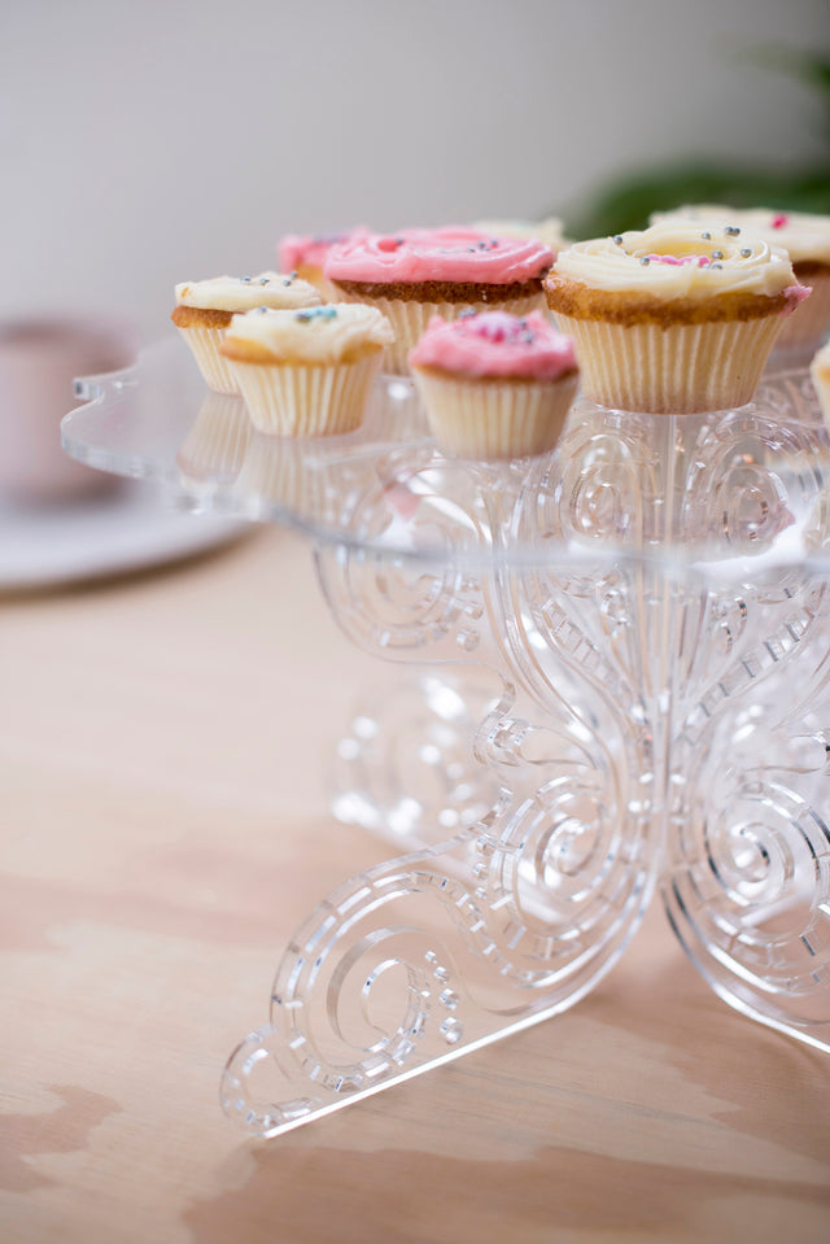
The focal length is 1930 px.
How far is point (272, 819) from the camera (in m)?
0.71
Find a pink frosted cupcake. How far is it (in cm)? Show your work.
Pixel: (438, 279)
Opposite edges: (335, 284), (547, 269)
Size in pixels = sqrt((547 - 335)^2 + (284 - 269)^2) = 213 px
Actual size: about 6.4 cm
Depth = focal length * actual size / size in pixels = 1930 * 6.4 / 213 = 58.0 cm
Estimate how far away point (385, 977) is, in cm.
55.4
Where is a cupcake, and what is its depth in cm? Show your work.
Pixel: (672, 315)
Opposite edges: (555, 321), (807, 295)
Size in pixels = sqrt((807 - 555)^2 + (321 - 295)^2) = 253 px
Actual size: about 7.0 cm
Depth = focal length * actual size / size in pixels = 1930 * 7.0 / 253 = 53.4 cm
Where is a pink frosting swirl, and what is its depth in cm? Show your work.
Pixel: (437, 257)
Opposite edges: (326, 260), (551, 257)
Size in pixels = sqrt((551 - 326)^2 + (260 - 257)^2) = 225 px
Actual size: about 6.7 cm
Depth = focal length * actual size / size in pixels = 1930 * 6.7 / 225 = 57.5 cm
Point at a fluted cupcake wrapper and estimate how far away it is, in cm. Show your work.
Pixel: (672, 362)
Opposite edges: (579, 362), (765, 359)
Size in pixels = sqrt((765 - 579)^2 + (362 - 359)^2) = 186 px
Actual size: about 5.2 cm
Depth = focal length * actual size / size in pixels = 1930 * 5.2 / 186 = 54.0 cm
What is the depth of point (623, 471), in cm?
53.5
